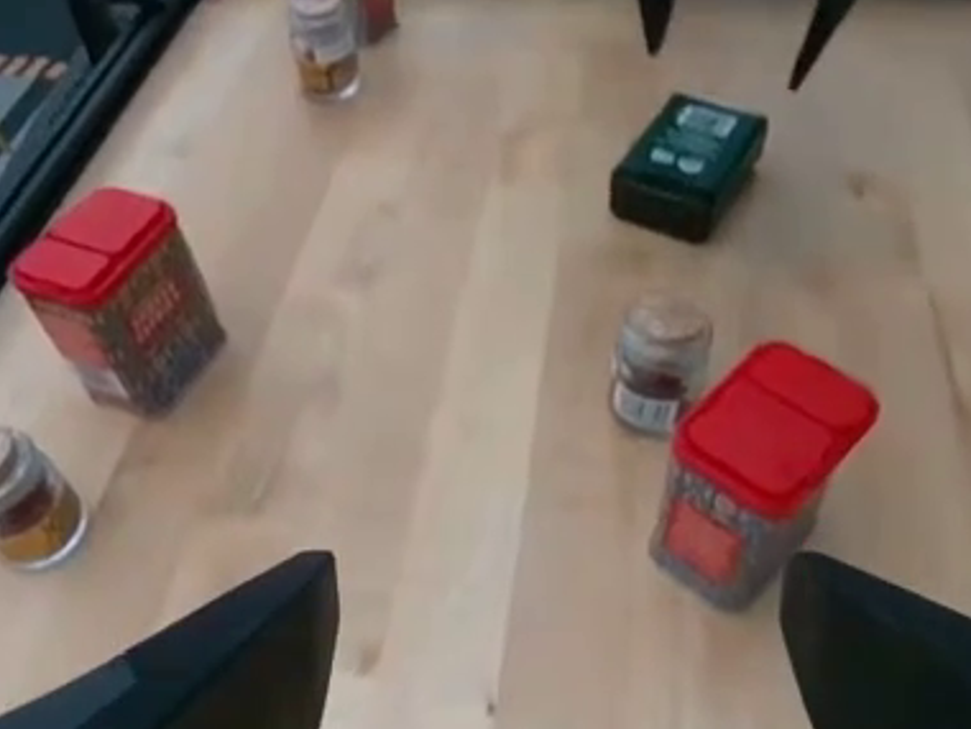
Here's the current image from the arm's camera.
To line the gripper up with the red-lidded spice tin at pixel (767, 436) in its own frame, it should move 8.2 cm right and 3.1 cm down.
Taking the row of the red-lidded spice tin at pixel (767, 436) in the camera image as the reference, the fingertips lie below it.
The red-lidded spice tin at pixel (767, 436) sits 18.2 cm from the gripper's fingertips.
